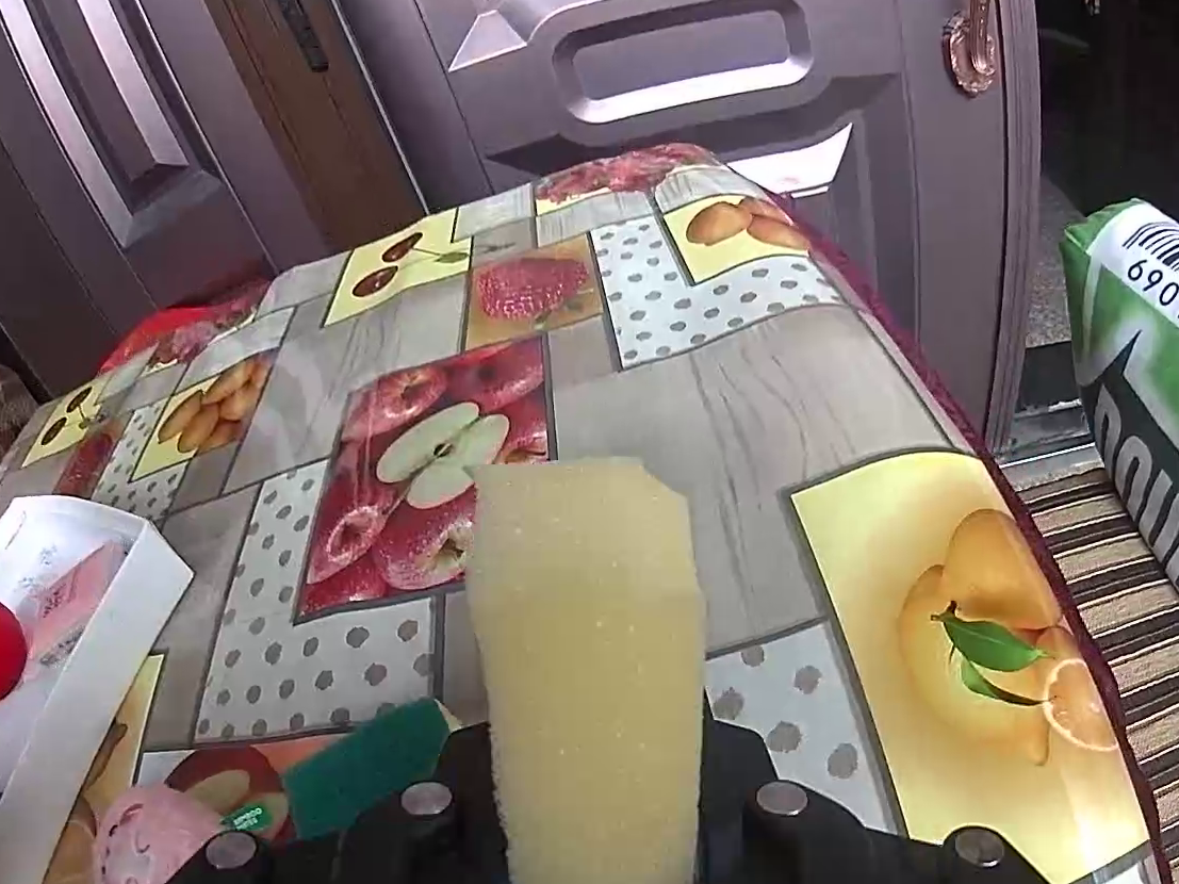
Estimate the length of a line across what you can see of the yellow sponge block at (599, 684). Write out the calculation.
Actual size ≈ 2.5 cm
Endpoints: (487, 691), (702, 679)
Apparent size = sqrt((702 - 487)^2 + (691 - 679)^2) = 215 px
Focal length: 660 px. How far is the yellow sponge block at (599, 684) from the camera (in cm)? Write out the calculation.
Distance = focal length * actual size / apparent size = 660 * 2.5 / 215 = 7.7 cm
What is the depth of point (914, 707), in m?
0.164
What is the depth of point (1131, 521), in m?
0.361
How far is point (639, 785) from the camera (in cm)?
7.3
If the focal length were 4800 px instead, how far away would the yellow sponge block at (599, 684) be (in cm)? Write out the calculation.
Distance = focal length * actual size / apparent size = 4800 * 2.5 / 215 = 55.8 cm
